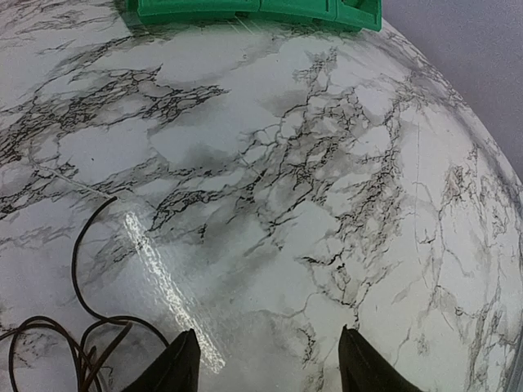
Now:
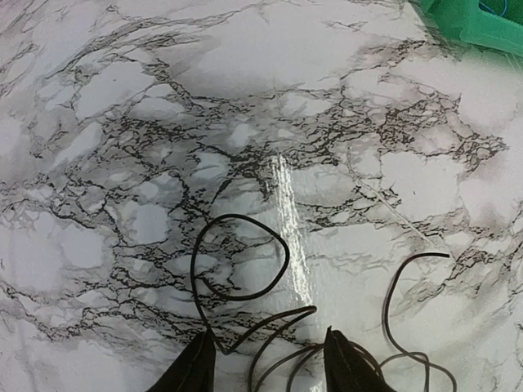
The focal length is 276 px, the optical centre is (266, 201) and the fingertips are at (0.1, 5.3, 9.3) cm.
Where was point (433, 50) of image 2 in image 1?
[138, 40]
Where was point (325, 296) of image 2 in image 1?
[15, 277]
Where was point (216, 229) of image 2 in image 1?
out of view
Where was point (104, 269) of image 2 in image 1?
out of view
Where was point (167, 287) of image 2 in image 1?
out of view
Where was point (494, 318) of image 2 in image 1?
[251, 259]
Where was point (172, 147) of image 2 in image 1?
out of view
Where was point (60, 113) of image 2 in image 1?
out of view
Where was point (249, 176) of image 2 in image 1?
out of view
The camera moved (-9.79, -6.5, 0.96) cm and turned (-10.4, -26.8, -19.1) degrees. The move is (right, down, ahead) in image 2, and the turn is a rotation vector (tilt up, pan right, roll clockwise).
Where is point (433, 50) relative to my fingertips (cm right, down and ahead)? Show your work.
Match in image 1: (138, 40)
Lens distortion: too large to triangulate
Depth ≈ 17.0 cm
Right of the camera ≈ 13.3 cm
Down from the camera ≈ -12.1 cm
Offset = (right, down, depth) − fingertips = (13.3, -12.1, 17.0) − (0.1, 5.3, 9.3) = (13.2, -17.4, 7.7) cm
Between the fingers? no
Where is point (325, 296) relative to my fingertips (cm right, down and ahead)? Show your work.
Match in image 1: (15, 277)
Lens distortion: too large to triangulate
Depth ≈ 13.0 cm
Right of the camera ≈ 2.9 cm
Down from the camera ≈ 4.7 cm
Offset = (right, down, depth) − fingertips = (2.9, 4.7, 13.0) − (0.1, 5.3, 9.3) = (2.8, -0.6, 3.7) cm
Between the fingers? no
